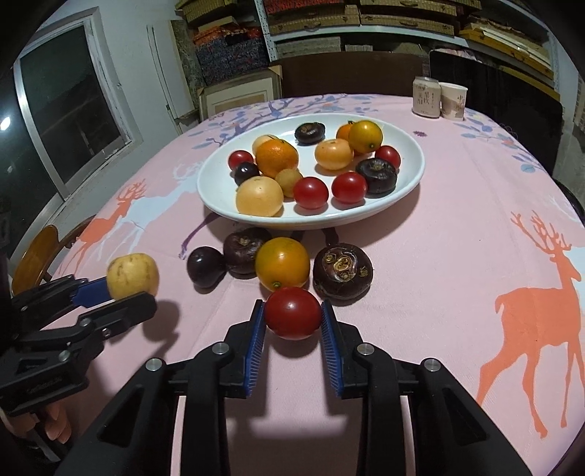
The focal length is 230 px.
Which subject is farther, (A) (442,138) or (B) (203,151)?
(B) (203,151)

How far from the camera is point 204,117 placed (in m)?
1.34

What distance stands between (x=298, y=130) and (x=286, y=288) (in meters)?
0.26

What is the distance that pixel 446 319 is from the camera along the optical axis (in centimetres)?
12.0

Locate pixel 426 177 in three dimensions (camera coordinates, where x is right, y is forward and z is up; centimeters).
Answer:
(15.5, 22.2, 8.5)

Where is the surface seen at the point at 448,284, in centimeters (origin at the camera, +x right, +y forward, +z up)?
(11.4, 13.6, -2.5)

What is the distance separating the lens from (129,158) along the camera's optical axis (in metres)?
1.02

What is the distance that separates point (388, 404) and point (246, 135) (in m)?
0.35

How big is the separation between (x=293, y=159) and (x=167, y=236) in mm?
166

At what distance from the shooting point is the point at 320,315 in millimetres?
113

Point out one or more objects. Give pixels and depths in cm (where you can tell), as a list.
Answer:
- dark plum (205, 266): 16.1 cm
- wooden chair (37, 256)
- orange fruit (282, 262): 13.8 cm
- red tomato (293, 311): 10.7 cm

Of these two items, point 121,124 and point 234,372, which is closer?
point 234,372

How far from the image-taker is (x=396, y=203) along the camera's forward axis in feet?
0.65

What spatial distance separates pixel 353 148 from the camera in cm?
21.8

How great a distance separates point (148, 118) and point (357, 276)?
157.8cm

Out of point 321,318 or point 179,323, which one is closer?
point 321,318

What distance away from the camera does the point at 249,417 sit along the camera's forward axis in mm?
104

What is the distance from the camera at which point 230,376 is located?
6.7 cm
